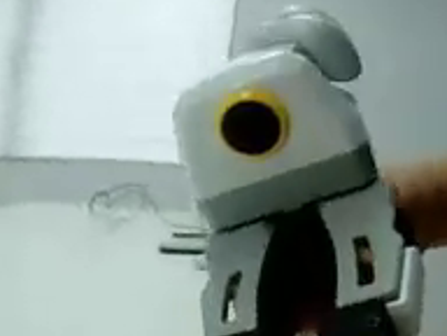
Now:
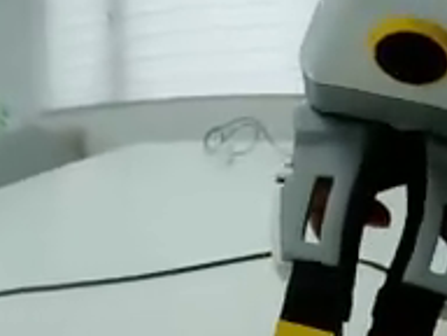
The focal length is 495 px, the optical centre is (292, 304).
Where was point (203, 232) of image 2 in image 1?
[89, 297]
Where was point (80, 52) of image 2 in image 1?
out of view
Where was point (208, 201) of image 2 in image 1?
[94, 266]
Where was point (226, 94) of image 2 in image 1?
[118, 159]
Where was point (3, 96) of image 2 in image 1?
out of view
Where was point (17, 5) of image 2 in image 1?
out of view
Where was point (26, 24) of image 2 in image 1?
out of view
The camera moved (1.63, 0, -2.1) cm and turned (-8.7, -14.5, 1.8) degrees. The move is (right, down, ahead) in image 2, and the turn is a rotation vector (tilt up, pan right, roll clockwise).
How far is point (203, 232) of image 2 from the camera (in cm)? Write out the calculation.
Same point in image 1: (89, 297)
Lens distortion: too large to triangulate
Depth by eye ≈ 77.4 cm
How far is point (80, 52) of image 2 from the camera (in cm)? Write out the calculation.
Same point in image 1: out of view, so can't triangulate
Depth by eye ≈ 235.1 cm
